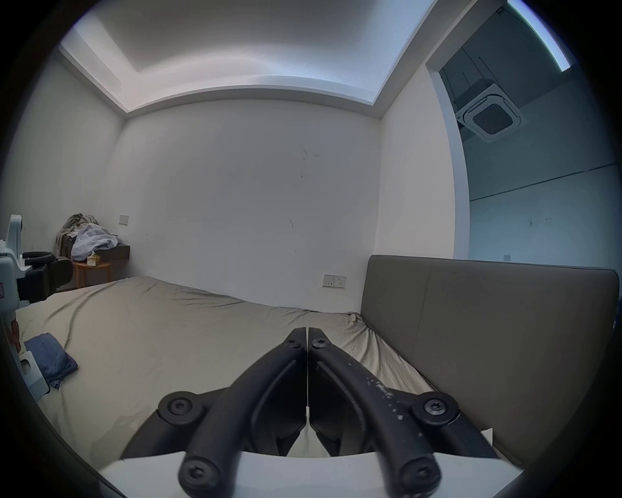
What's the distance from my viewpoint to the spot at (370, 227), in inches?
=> 56.6 in
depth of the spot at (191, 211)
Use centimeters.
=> 130.4 cm
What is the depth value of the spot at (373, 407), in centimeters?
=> 4.3 cm
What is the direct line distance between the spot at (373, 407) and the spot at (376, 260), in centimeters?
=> 125.8 cm
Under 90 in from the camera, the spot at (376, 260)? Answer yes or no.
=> yes
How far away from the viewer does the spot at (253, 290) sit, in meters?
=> 1.352 m
